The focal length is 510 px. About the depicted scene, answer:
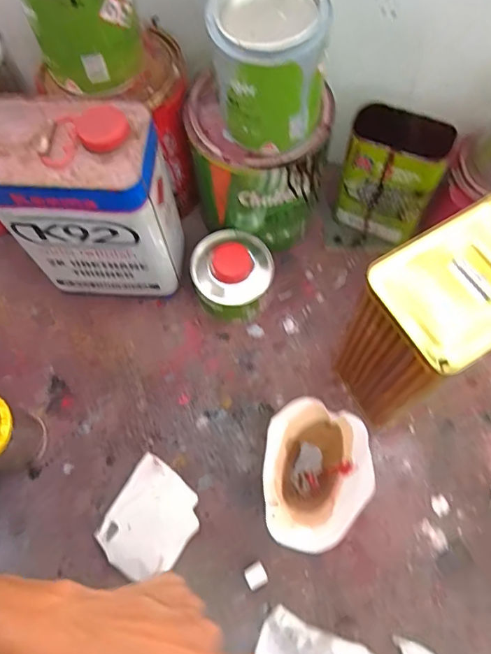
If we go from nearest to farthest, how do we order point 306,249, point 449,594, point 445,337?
1. point 445,337
2. point 449,594
3. point 306,249

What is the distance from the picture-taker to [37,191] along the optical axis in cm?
46.4

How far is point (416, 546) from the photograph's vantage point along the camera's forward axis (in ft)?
1.873

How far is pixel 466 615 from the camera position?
1.784ft

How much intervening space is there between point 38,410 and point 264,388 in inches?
11.08

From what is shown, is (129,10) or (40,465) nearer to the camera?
(129,10)

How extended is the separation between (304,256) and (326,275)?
41 millimetres

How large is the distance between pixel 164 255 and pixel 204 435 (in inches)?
8.68

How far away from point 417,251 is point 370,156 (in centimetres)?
19.5

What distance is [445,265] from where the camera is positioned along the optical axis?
42.0 cm

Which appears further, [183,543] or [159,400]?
[159,400]

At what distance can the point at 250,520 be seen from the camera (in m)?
0.579

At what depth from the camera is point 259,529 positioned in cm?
57.6

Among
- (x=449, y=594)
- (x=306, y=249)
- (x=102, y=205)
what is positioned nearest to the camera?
(x=102, y=205)

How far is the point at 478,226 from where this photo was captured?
1.407ft

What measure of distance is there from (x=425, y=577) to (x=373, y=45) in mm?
587

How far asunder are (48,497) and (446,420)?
0.478 meters

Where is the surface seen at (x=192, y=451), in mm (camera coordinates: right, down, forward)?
(-62, 146, 611)

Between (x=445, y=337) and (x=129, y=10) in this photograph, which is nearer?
(x=445, y=337)

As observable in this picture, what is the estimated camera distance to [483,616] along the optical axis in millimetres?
544

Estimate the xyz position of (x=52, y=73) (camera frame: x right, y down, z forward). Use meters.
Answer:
(-0.208, -0.273, 0.540)

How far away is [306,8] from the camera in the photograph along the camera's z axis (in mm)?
445

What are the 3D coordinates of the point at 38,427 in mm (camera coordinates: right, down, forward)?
(-247, 120, 619)
